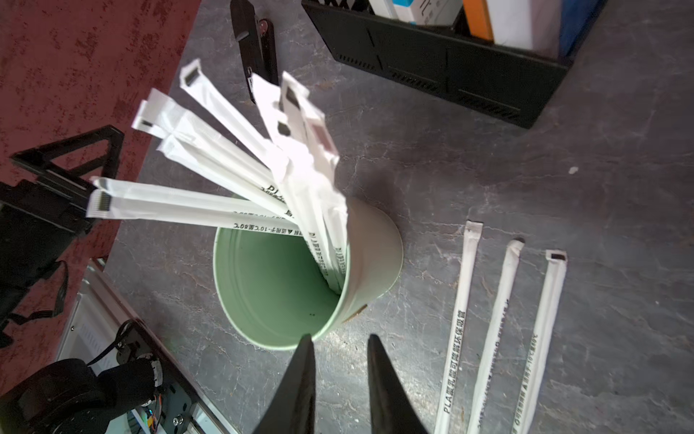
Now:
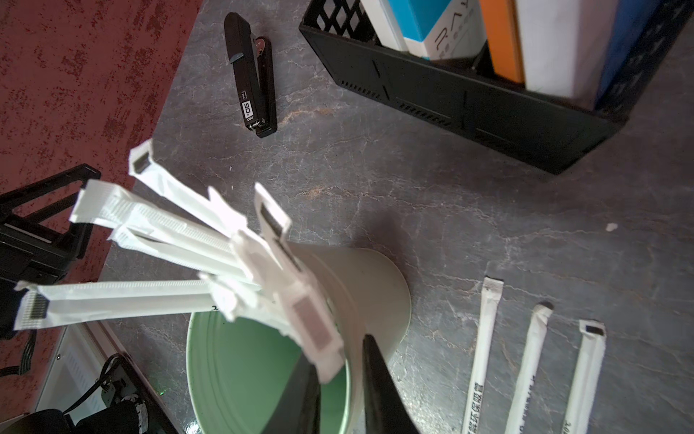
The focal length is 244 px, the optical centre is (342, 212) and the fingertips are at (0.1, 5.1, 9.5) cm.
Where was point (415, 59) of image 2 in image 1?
[403, 24]
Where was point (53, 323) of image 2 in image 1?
[114, 215]
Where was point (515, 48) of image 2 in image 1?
[483, 6]
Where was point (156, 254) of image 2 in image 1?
[195, 164]
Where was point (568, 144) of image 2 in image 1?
[532, 95]
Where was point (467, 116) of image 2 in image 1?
[450, 78]
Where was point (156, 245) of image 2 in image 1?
[196, 155]
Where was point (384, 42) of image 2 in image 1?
[377, 11]
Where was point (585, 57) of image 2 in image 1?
[540, 10]
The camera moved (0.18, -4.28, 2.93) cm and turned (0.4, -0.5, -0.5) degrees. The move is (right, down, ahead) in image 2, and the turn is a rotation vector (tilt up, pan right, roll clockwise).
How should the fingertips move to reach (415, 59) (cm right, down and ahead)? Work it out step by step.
Match in image 1: (403, 24)
Lens distortion: small, but non-square pixels can throw off triangulation
Estimated depth ≈ 17.9 cm
Right of the camera ≈ 5.4 cm
Down from the camera ≈ -10.5 cm
Offset = (right, down, depth) - fingertips = (5.4, -10.5, 17.9) - (0.1, 5.1, 9.5) = (5.3, -15.6, 8.4) cm
Between the fingers? no
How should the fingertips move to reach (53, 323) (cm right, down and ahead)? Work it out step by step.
Match in image 1: (114, 215)
Lens distortion: small
With the camera's turn undone = (114, 215) rotated by (-0.4, 0.5, 0.5) degrees = (118, 215)
Shift in y = 215 - 323 = -108 px
Pixels from centre = 215 - 212 = 3 px
Depth = (focal length · move down - pixels from centre · move ahead) / shift = (244 · (-4.28) - 3 · 2.93) / (-108) = (-1044.32 - 8.79) / (-108) = -1053.11 / (-108) = 9.8 cm
Right of the camera ≈ -11.7 cm
Down from the camera ≈ 4.1 cm
Offset = (right, down, depth) - fingertips = (-11.7, 4.1, 9.8) - (0.1, 5.1, 9.5) = (-11.8, -1.0, 0.3) cm
Between the fingers? no
